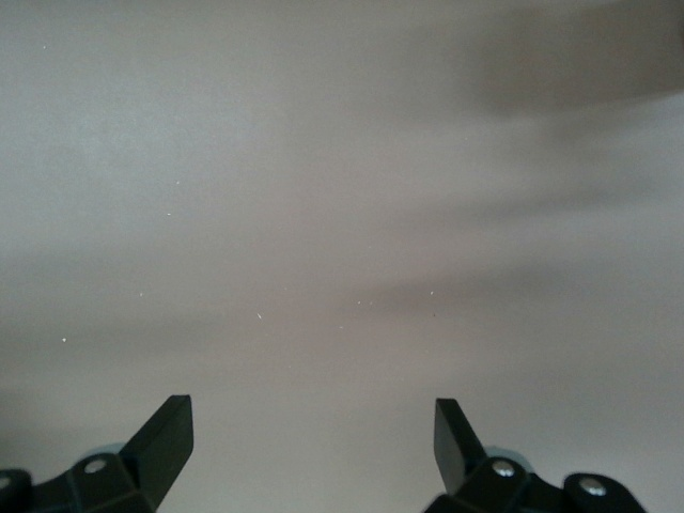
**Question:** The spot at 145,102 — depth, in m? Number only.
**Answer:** 0.408

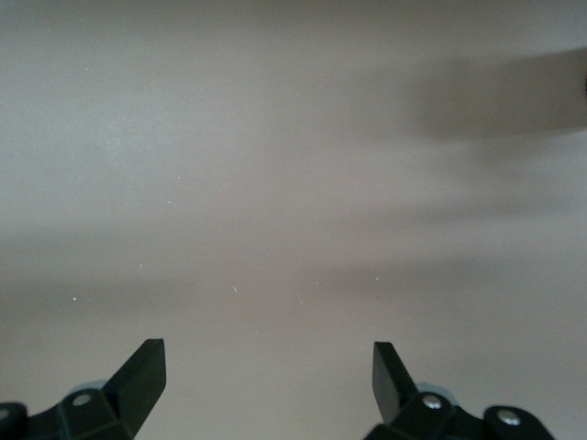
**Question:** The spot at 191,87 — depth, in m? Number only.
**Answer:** 0.442

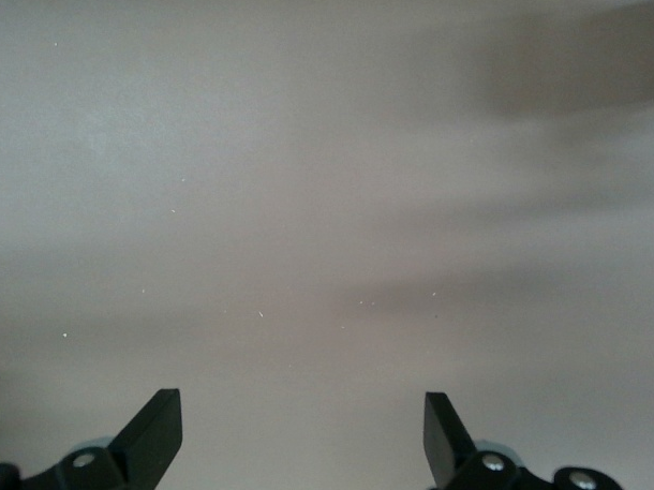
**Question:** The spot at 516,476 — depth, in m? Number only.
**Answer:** 0.098

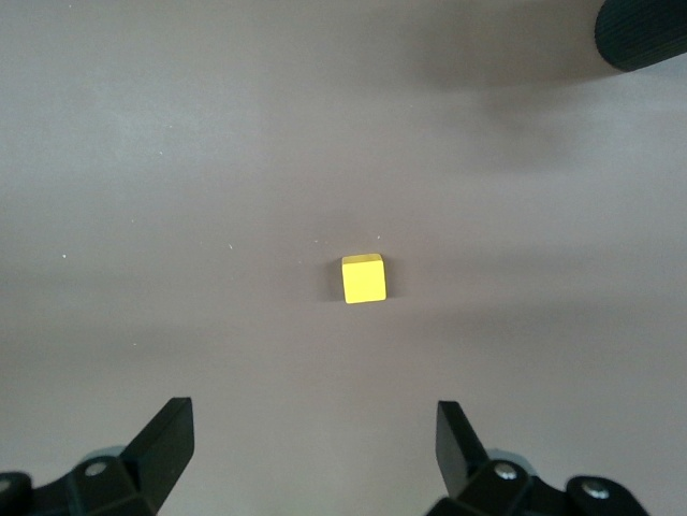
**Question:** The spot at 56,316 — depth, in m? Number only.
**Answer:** 0.563

